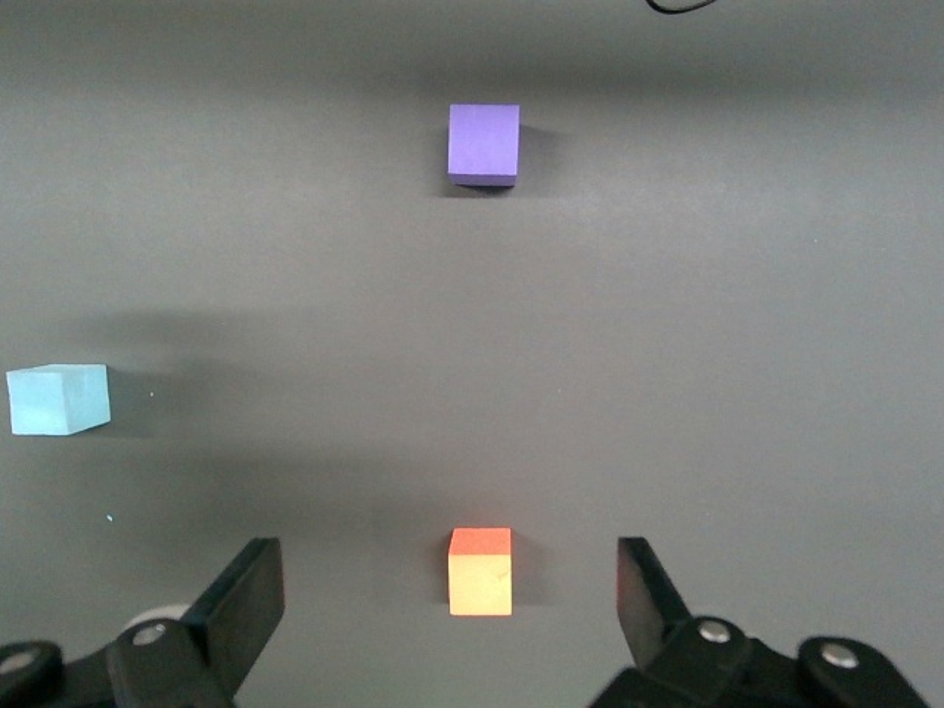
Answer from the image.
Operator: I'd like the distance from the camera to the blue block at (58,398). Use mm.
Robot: approx. 554 mm
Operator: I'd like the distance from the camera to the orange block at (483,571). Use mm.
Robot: approx. 553 mm
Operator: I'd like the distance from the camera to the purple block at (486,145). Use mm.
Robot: approx. 505 mm
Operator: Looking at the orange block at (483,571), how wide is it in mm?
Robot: approx. 63 mm
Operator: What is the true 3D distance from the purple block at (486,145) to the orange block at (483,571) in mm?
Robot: approx. 399 mm
